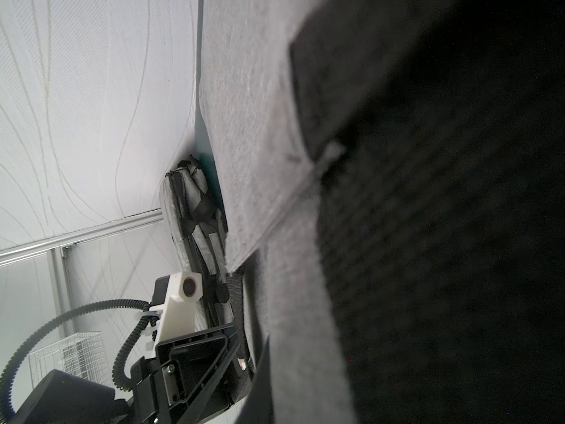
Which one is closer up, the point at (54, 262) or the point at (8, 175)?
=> The point at (8, 175).
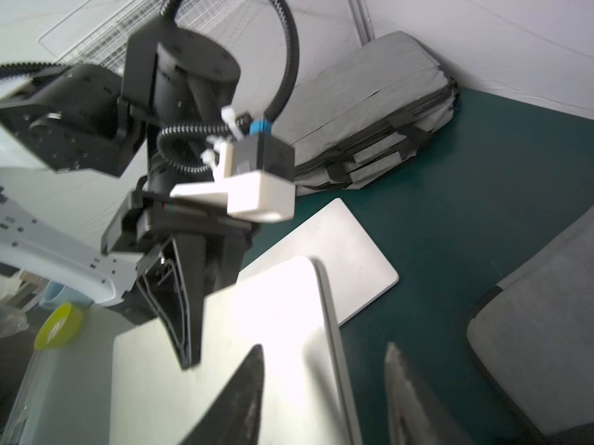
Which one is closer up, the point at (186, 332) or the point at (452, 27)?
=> The point at (186, 332).
